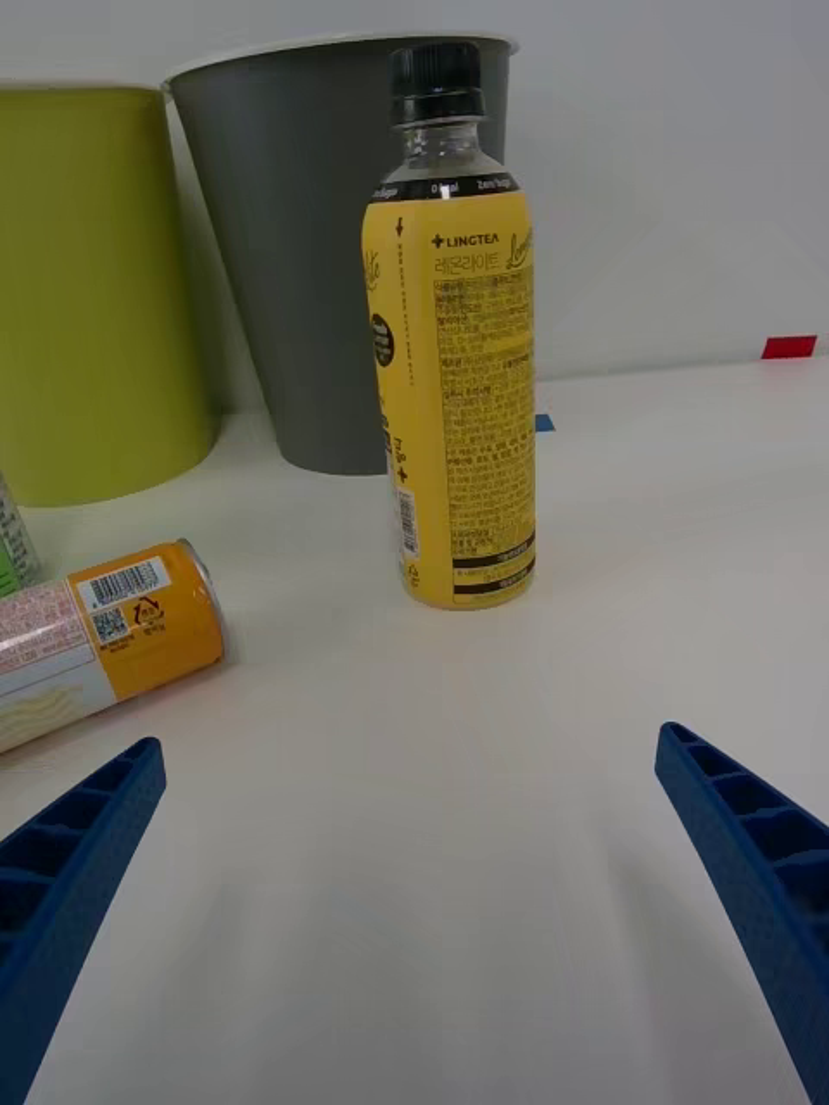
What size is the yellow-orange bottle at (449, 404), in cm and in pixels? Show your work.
Physical size ≈ 20.3 cm
Endpoints: (443, 40), (453, 608)
Size in the image = √((453 - 443)² + (608 - 40)²) = 568 px
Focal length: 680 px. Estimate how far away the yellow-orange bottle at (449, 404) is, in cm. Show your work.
Depth = focal length × physical size / size in the image = 680 × 20.3 / 568 = 24.3 cm
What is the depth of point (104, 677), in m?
0.241
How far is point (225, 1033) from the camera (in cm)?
15.8
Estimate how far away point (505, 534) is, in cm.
28.1
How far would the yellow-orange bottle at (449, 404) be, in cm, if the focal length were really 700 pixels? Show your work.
Depth = focal length × physical size / size in the image = 700 × 20.3 / 568 = 25.0 cm
